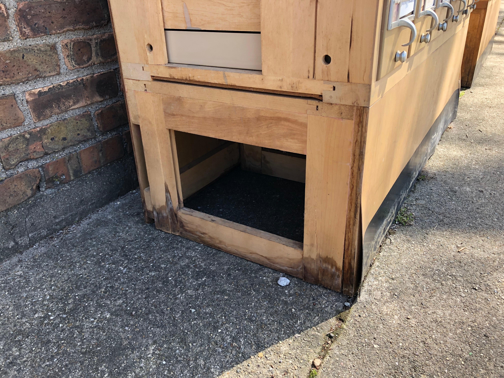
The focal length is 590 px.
| the vertical wood stile located at <327, 198> width | 0.072 meters. |
| the vertical wood stile located at <327, 198> longest dimension | 0.291 meters. |
| the splintered wood edge located at <242, 241> physical width | 0.062 meters. |
| farther object (the vertical wood stile located at <327, 198> | the black rubber base trim) | The black rubber base trim. |
| the weathered brick located at <71, 94> longest visible dimension | 0.195 meters. |
| the dark stained wood edge located at <355, 206> actual length | 0.328 meters. |
